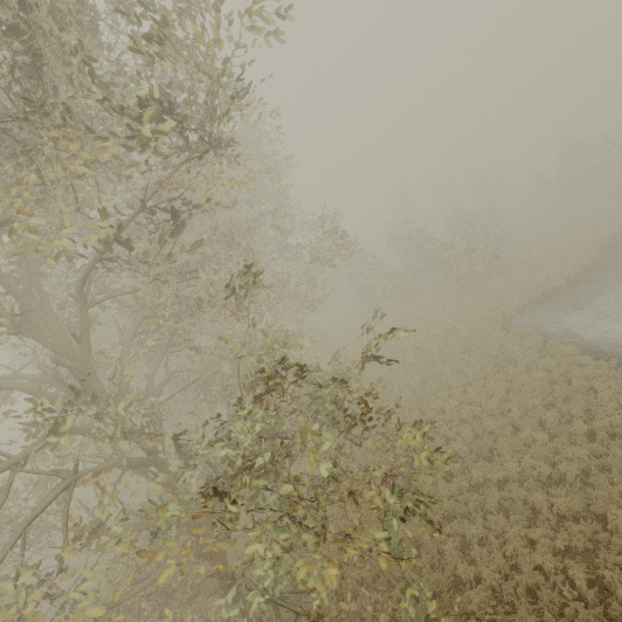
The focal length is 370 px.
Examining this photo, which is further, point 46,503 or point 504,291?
point 504,291

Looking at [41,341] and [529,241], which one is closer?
[41,341]

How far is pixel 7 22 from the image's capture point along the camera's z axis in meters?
3.77

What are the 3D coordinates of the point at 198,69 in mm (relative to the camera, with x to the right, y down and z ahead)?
(-1418, -3061, 4709)

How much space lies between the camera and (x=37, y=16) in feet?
13.0

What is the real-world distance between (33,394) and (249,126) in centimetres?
1526

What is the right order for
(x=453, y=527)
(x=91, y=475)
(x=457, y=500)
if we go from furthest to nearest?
(x=457, y=500) > (x=453, y=527) > (x=91, y=475)

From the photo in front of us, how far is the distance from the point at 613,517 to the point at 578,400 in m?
4.70

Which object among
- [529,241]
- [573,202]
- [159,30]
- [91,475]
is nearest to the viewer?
[159,30]

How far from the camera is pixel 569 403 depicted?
13618 millimetres

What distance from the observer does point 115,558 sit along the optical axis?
38.6 feet

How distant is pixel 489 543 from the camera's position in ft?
35.9

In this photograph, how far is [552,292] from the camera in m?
22.2

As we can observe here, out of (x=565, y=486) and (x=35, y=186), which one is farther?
(x=565, y=486)

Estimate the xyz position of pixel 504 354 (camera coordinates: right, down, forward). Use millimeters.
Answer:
(9186, 2045, 17462)

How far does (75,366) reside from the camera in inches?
320

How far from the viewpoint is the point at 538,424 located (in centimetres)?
1347

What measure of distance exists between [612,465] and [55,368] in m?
16.4
